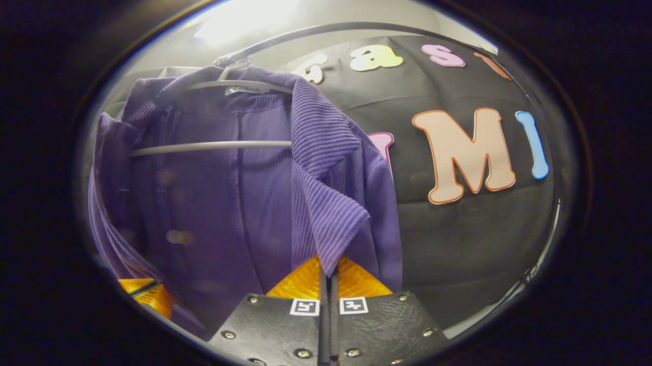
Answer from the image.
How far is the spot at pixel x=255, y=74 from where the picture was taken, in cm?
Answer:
about 13.9 cm
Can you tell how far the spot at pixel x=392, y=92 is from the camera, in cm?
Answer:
about 43.7 cm
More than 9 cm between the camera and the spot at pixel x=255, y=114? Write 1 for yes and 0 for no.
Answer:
1
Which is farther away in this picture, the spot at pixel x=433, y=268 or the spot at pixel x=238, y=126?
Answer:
the spot at pixel x=433, y=268
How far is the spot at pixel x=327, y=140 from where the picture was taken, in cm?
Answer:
about 11.6 cm
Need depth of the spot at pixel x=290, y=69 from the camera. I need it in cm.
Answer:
about 69.5 cm
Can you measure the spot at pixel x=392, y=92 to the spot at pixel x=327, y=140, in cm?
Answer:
about 51.3 cm
